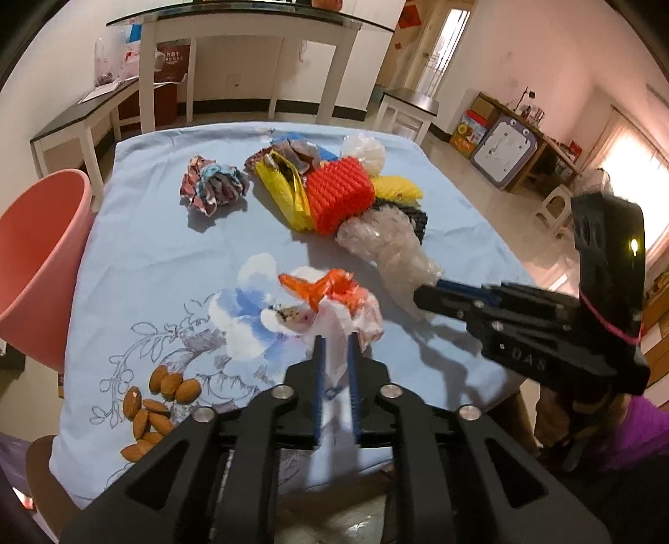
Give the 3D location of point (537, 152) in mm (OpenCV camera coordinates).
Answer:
(1904, -1164, 1671)

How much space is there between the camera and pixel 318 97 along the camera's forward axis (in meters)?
1.67

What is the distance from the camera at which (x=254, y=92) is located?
1.47 metres

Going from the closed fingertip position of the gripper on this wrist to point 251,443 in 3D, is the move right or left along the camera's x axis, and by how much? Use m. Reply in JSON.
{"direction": "left", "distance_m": 0.022}

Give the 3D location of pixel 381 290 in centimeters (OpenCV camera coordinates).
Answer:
(3.9, 1.2, 21.6)

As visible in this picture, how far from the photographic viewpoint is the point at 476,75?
1727mm

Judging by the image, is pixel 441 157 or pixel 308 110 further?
pixel 441 157

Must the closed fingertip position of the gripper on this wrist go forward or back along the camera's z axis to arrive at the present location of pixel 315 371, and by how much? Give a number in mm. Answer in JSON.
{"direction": "back", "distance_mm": 36}

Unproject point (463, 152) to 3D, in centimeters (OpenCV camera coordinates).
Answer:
(135.4, -131.4, 227.1)

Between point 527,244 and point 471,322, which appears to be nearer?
point 471,322

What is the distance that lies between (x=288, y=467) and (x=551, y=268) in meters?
2.26

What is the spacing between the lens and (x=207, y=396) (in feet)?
0.43

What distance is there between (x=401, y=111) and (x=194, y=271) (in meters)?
1.42

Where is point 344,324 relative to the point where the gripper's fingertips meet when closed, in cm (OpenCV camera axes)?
(0.5, -0.9, 0.5)

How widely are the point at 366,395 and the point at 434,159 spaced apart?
2.26 meters

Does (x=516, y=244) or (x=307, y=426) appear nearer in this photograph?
(x=307, y=426)

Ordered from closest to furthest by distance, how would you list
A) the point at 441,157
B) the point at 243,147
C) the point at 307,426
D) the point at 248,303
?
the point at 307,426 < the point at 248,303 < the point at 243,147 < the point at 441,157

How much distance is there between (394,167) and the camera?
37.4 cm

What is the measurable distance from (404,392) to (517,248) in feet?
6.15

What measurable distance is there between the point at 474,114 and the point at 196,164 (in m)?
2.86

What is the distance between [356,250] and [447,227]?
6.62 inches

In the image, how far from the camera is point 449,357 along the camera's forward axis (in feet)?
0.61

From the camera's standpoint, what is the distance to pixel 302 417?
7.2 cm

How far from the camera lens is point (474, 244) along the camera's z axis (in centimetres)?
29.7

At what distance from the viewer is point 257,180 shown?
274 millimetres

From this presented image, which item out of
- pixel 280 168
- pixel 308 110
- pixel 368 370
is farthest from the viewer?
pixel 308 110

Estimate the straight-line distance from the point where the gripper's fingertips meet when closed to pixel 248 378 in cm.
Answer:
6.4
